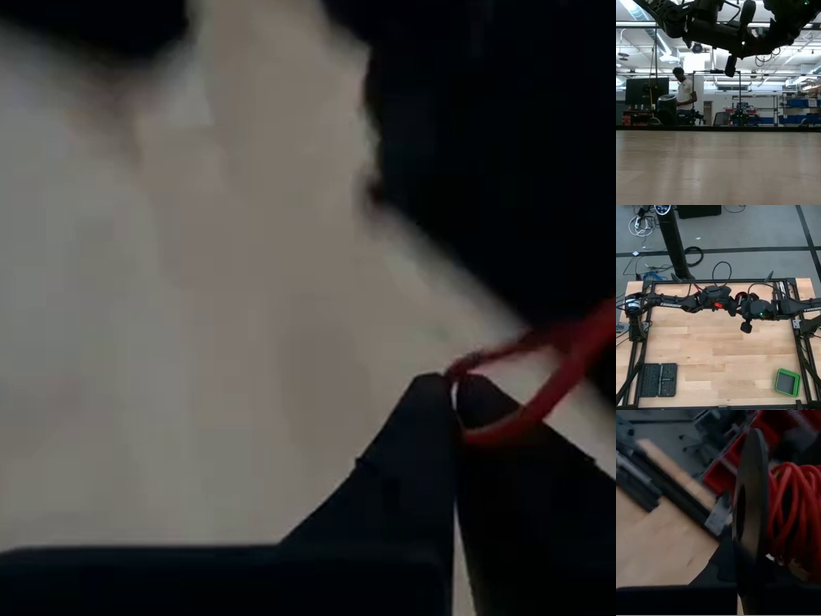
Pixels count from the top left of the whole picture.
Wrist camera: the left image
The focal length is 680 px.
- In the actual world, the surface at (x=341, y=350) is how far from the surface at (x=5, y=352)? Reply in plain English.
- The surface at (x=341, y=350) and the surface at (x=5, y=352) are 6.0 in apart.
- Work out how far the surface at (x=310, y=72) is from the camera's viewpoint. Reply in plain English.
- The surface at (x=310, y=72) is at a depth of 17.0 in.
- Camera-wise, the surface at (x=341, y=350) or the surface at (x=129, y=158), which is closer? Reply in plain English.
- Between the surface at (x=341, y=350) and the surface at (x=129, y=158), the one closer to the camera is the surface at (x=341, y=350).
